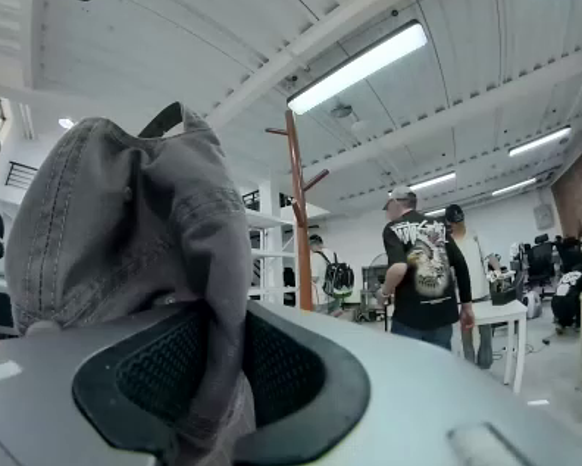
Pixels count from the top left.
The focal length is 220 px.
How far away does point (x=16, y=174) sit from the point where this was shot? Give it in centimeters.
295.5 centimeters
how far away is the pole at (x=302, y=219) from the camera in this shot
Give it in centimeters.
63.7 centimeters
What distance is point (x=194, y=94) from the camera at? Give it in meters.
1.861 meters
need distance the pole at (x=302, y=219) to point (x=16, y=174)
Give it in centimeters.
785.2 centimeters
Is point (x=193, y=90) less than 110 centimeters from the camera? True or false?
False
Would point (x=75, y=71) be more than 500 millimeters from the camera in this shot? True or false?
True
